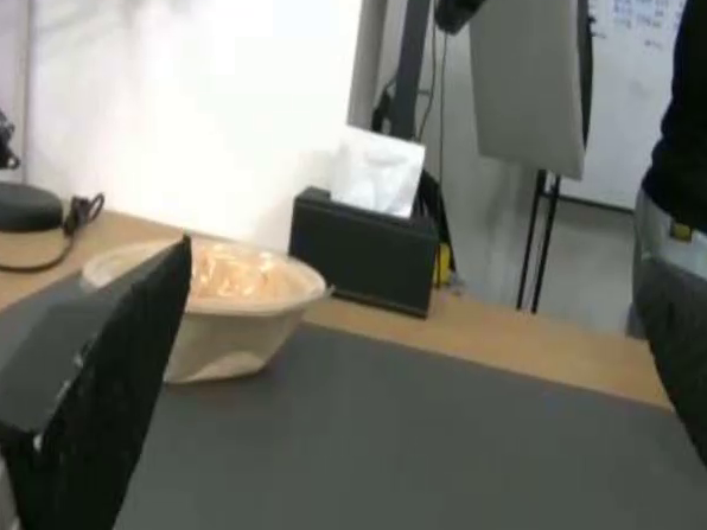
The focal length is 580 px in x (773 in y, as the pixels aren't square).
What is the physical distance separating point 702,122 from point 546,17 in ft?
2.027

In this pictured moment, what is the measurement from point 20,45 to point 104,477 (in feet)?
3.291

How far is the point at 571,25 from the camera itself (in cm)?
170.3

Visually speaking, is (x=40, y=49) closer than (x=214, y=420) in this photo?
No

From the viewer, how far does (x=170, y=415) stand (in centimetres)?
44.2

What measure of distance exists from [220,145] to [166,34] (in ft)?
0.493

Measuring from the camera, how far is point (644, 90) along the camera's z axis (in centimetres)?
267.5

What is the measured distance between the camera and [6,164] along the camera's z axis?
0.779 metres

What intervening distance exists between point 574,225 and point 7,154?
2706 millimetres

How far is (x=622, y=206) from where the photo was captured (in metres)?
2.773

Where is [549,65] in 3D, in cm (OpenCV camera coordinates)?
(62.6, -47.4, 182.4)

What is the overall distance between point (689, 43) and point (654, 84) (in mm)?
1500

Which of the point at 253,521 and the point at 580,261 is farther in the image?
the point at 580,261

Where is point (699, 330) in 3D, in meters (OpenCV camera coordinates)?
(0.062, 0.009, 0.101)

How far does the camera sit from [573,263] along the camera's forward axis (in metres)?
2.986

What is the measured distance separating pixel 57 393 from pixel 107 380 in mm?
12

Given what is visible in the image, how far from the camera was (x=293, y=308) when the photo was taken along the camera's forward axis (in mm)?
481

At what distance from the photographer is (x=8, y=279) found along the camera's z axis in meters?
0.611

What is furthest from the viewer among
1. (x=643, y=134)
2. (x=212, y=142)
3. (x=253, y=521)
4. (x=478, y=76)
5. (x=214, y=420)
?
(x=643, y=134)

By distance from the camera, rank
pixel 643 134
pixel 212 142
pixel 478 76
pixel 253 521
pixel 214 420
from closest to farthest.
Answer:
pixel 253 521 → pixel 214 420 → pixel 212 142 → pixel 478 76 → pixel 643 134

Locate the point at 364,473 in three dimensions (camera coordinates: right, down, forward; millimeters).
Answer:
(9, 116, 424)

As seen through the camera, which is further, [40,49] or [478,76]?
[478,76]

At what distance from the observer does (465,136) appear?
3.068m
